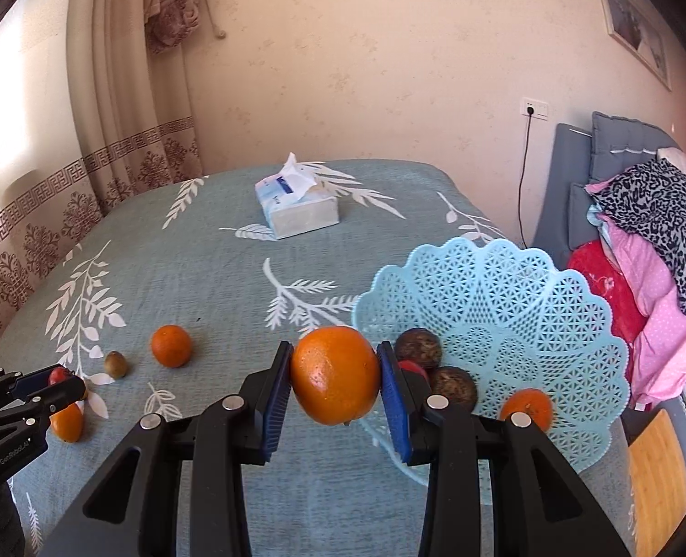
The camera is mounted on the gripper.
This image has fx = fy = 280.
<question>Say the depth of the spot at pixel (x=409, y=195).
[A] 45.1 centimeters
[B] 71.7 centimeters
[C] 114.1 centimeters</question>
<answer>A</answer>
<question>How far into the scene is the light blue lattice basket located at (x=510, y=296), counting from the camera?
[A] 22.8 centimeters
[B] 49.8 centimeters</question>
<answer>A</answer>
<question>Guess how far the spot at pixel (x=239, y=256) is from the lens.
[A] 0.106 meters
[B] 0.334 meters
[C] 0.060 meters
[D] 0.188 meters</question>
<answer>B</answer>
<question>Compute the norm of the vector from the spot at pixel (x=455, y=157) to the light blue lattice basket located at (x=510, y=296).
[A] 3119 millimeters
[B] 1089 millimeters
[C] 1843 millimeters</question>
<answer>B</answer>
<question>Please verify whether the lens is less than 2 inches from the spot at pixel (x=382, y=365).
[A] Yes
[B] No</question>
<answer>B</answer>
